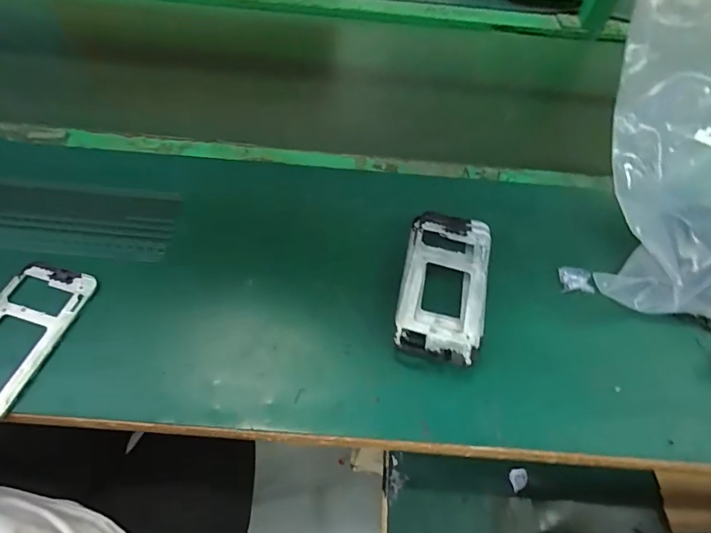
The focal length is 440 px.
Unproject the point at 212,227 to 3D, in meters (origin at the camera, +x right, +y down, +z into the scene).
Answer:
(-0.156, -0.042, 0.473)

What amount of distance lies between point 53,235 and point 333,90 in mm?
425

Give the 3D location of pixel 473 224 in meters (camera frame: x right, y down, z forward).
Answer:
(0.126, -0.046, 0.478)

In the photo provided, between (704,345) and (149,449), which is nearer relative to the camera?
(704,345)

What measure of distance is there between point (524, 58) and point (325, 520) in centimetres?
102.8

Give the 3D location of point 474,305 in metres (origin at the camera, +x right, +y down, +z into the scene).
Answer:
(0.113, 0.037, 0.424)

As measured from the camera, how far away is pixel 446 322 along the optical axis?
1.361 ft

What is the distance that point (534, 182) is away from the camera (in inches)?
21.32

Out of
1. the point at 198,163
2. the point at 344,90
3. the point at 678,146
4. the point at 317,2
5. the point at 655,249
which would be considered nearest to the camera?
the point at 678,146

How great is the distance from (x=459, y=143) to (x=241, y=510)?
627 millimetres

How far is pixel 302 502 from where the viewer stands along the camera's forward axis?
100.1 centimetres

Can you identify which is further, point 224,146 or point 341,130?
point 341,130

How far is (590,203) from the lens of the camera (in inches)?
20.85

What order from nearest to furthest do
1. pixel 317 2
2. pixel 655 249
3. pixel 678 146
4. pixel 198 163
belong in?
pixel 678 146, pixel 655 249, pixel 198 163, pixel 317 2

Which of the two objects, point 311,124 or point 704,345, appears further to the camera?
point 311,124

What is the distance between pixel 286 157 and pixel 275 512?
83.0 centimetres

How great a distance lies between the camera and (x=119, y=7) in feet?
2.54

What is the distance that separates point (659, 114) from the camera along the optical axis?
362 mm

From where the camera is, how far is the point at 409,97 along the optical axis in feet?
2.21

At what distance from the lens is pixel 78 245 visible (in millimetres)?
444

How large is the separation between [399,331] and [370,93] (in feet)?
1.38

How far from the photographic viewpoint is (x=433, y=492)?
18.78 inches

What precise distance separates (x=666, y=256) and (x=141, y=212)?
0.52m
